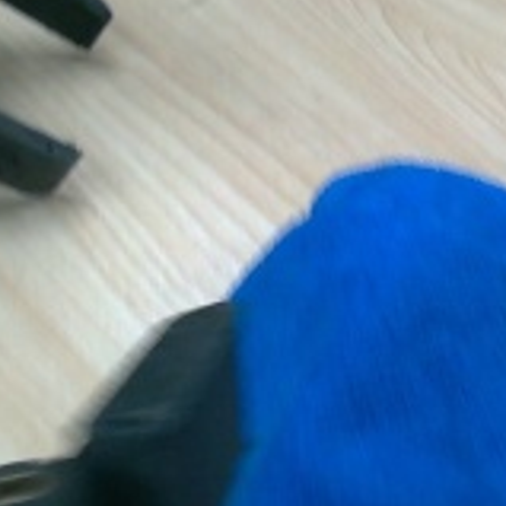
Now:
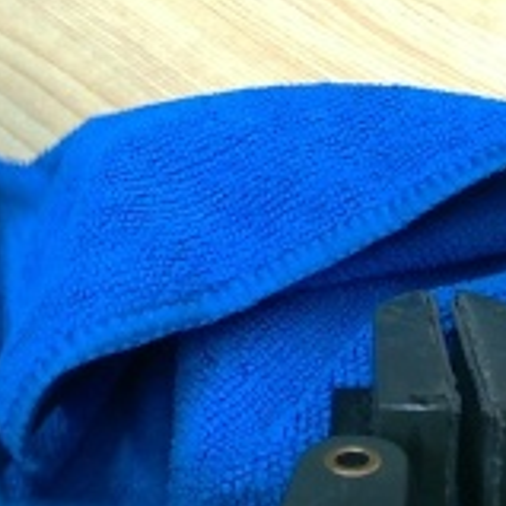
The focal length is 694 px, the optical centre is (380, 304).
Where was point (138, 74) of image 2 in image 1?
[337, 163]
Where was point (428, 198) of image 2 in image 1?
moved
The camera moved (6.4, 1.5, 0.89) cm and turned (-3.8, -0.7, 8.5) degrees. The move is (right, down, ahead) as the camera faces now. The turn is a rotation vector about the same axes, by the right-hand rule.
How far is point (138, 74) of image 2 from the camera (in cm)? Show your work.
Same point in image 1: (337, 163)
Lens distortion: small
With the camera's turn undone = (337, 163) rotated by (3.8, 0.7, -8.5) degrees = (321, 122)
Shift in x = 321 - 138 = 183 px
Pixels from centre = 321 - 380 = -59 px
Depth = (focal length * move right - pixels from centre * move ahead) / shift = (694 * 6.4 - (-59) * 0.89) / 183 = (4441.6 - (-52.51)) / 183 = 4494.11 / 183 = 24.6 cm
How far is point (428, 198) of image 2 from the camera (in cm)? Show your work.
Same point in image 1: it moved, so can't triangulate
Depth by eye ~ 10.1 cm
